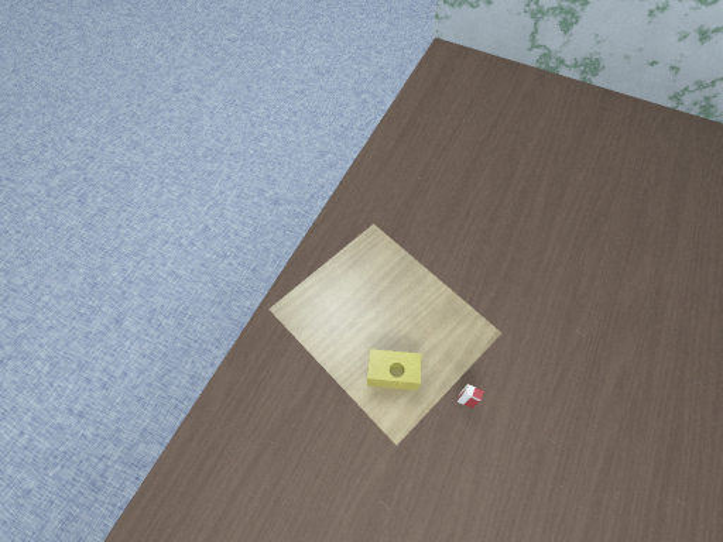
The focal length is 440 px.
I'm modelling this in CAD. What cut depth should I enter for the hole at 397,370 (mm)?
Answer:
22
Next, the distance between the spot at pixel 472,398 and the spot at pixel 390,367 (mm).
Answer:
143
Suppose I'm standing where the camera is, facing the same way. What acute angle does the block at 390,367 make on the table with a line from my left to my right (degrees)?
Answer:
5
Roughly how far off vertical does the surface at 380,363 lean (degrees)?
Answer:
90
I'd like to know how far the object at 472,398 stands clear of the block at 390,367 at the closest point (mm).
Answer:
70
